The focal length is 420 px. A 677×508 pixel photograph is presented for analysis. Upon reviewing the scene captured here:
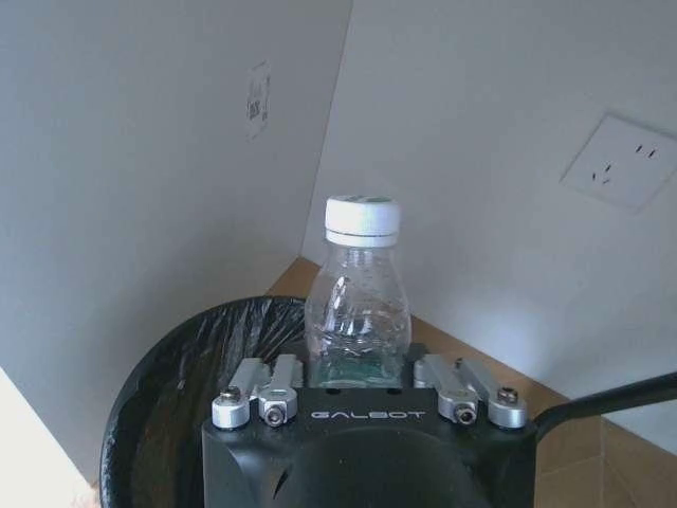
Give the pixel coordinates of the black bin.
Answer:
(181, 391)

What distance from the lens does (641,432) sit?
70.3 centimetres

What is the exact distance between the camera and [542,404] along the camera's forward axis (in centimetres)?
70.6
